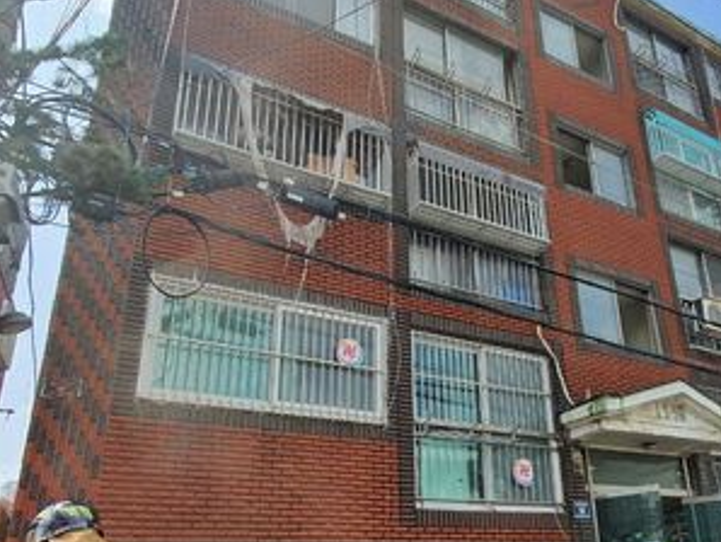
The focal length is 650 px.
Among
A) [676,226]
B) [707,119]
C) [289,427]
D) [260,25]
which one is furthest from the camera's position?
[707,119]

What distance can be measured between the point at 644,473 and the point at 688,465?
1.00 meters

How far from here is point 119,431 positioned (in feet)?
21.3

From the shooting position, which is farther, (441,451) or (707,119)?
(707,119)

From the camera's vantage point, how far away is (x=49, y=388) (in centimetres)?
701

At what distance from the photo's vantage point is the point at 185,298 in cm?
731

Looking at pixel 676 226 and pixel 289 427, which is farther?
pixel 676 226

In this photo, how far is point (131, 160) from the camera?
6.07 meters

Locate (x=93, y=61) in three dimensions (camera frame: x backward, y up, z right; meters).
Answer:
(-6.34, 1.73, -2.23)

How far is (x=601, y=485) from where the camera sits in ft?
29.5

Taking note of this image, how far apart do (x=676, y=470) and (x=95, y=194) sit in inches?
359

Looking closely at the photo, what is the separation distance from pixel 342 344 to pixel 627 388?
497 cm

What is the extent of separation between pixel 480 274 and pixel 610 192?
14.2 feet

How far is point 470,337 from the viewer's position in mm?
8951

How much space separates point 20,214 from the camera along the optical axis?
11.3ft

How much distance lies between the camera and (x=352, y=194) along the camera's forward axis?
30.3 feet

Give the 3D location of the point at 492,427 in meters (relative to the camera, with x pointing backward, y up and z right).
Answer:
(-8.42, -2.12, 1.81)

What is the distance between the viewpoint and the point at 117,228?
7746mm

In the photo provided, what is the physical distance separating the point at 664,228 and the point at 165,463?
404 inches

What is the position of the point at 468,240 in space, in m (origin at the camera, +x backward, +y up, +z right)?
(-9.69, 0.41, 1.65)

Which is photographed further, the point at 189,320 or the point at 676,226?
the point at 676,226

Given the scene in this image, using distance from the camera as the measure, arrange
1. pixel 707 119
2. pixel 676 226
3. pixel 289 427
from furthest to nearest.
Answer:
pixel 707 119 → pixel 676 226 → pixel 289 427

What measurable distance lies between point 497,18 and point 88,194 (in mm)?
9414
